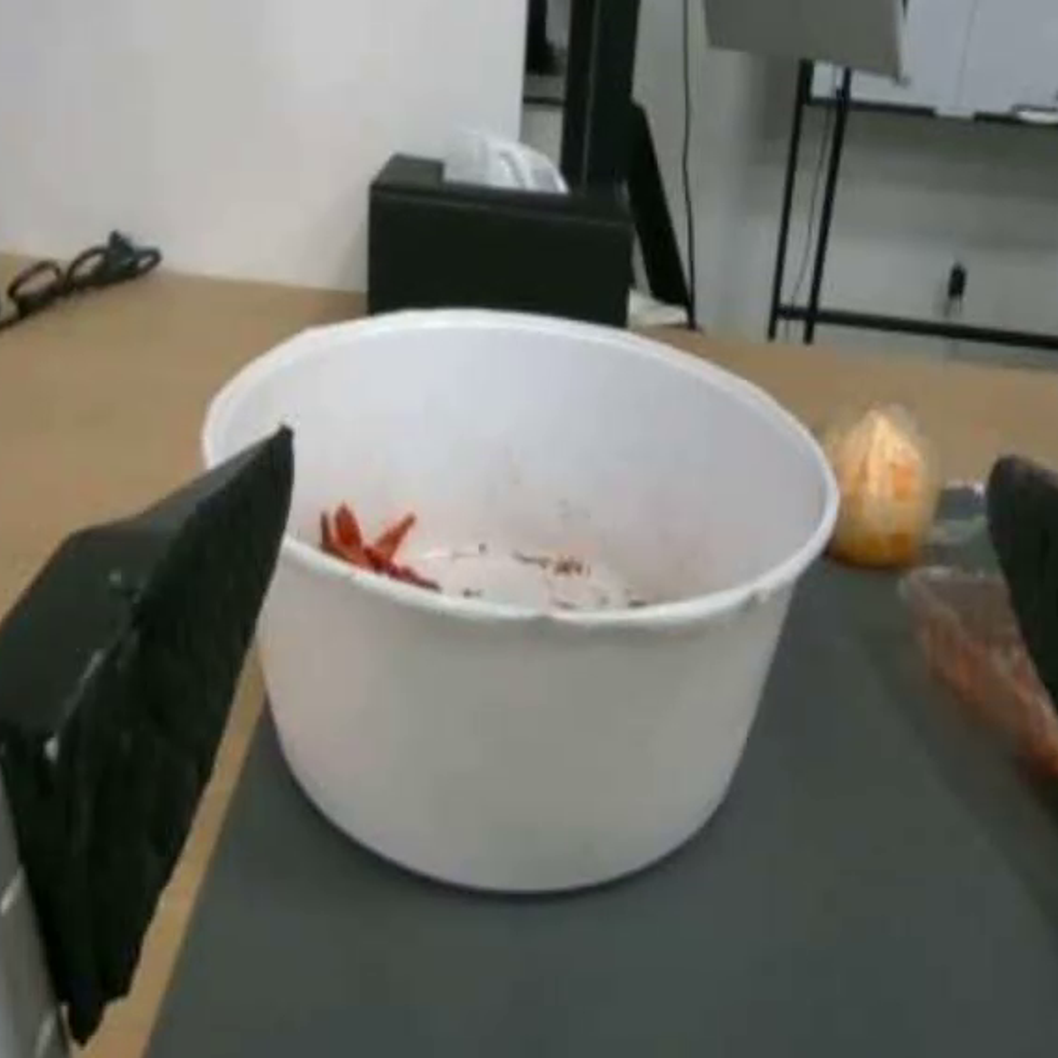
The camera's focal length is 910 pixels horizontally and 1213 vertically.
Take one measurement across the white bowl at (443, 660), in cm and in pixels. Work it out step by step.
Real size ≈ 21.9 cm
Opposite edges: (369, 845), (578, 325)
Size in pixels = √((578 - 369)² + (845 - 325)²) = 560 px
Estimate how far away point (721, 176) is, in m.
3.008
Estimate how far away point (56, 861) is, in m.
0.076
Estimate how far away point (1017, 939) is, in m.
0.304
